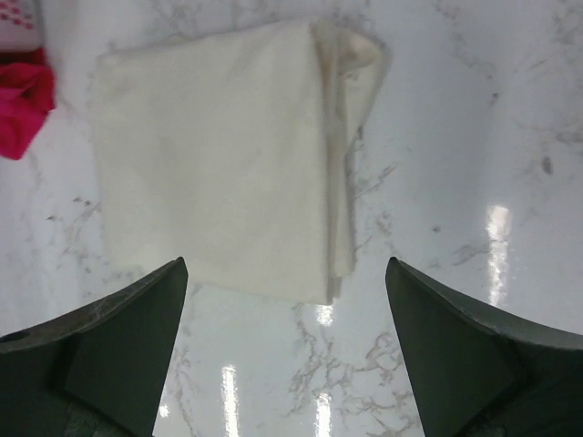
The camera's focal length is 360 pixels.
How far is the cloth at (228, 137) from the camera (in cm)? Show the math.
Actual size ≈ 22.3 cm
Edge pixels: (205, 282), (246, 30)
Size in pixels = √((246 - 205)² + (282 - 30)²) = 255 px
Distance = focal length × actual size / size in pixels = 360 × 22.3 / 255 = 31.5 cm
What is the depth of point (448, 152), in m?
0.252
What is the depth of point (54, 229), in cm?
47.0
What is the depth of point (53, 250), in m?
0.480
